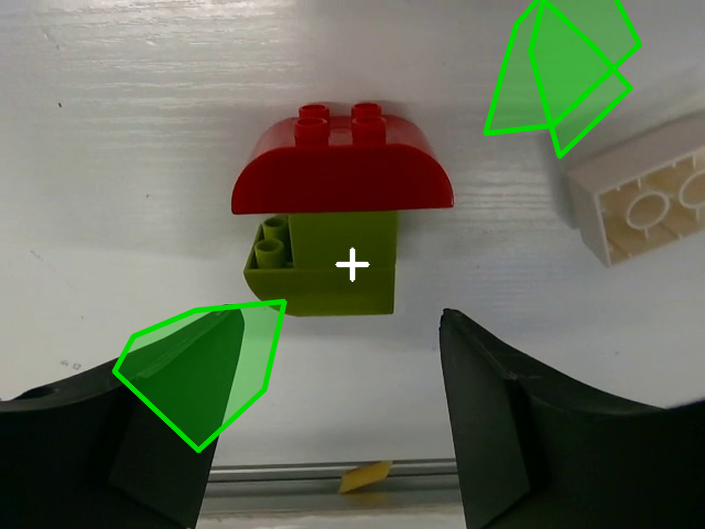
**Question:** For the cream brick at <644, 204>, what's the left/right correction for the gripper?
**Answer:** Right: 99 millimeters.

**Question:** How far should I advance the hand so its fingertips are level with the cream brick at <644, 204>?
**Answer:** Approximately 21 millimeters.

